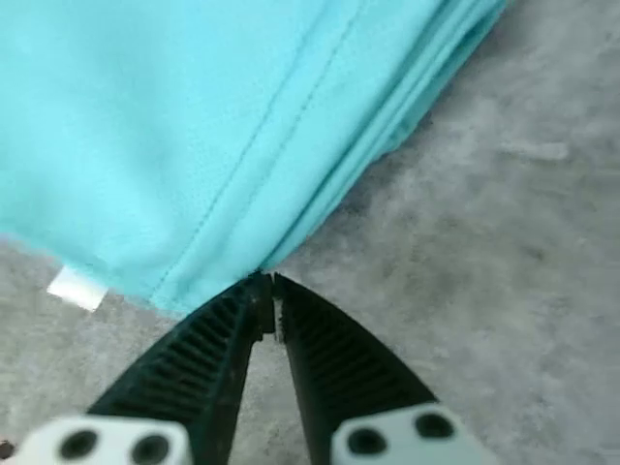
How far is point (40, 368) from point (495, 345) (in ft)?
0.529

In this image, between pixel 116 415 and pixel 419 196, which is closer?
pixel 116 415

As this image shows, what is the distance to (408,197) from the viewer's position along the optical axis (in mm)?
130

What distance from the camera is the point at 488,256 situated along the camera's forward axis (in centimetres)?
13.7

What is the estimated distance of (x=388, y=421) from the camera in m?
0.077

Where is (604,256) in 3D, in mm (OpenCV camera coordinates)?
(92, 9, 135)

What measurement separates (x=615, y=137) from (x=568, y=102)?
0.018 meters

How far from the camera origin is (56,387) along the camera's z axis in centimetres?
16.2

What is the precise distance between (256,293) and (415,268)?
2.09 inches

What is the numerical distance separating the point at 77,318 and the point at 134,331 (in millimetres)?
20

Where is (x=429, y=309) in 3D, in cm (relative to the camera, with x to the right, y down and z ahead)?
(4.2, 2.7, 14.6)

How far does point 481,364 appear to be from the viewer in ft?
0.512

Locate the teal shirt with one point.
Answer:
[195,127]

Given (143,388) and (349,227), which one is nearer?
(143,388)

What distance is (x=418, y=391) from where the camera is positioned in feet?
0.282

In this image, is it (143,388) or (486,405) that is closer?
(143,388)

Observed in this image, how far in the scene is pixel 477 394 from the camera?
162mm

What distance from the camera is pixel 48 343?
154 millimetres
